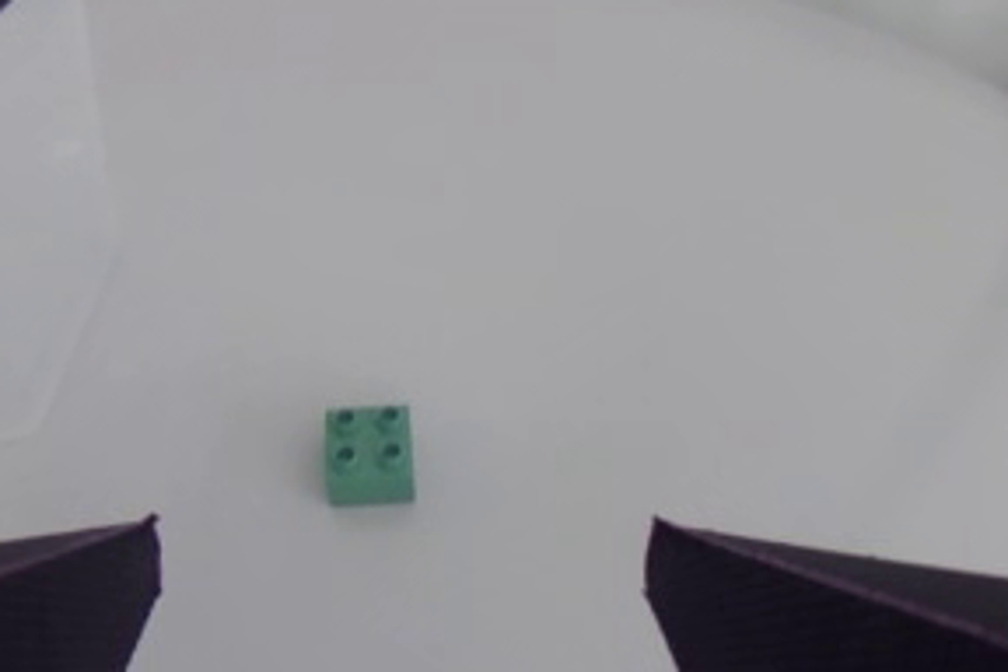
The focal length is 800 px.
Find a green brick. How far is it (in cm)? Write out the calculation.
Location: (369, 432)
Edges: (364, 406), (370, 500)
Apparent span = sqrt((370 - 364)^2 + (500 - 406)^2) = 94 px
Real span: about 3.5 cm
Distance = focal length * real span / apparent span = 800 * 3.5 / 94 = 29.8 cm
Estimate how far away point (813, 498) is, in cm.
27.9
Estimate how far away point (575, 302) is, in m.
0.353
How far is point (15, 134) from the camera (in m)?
0.272
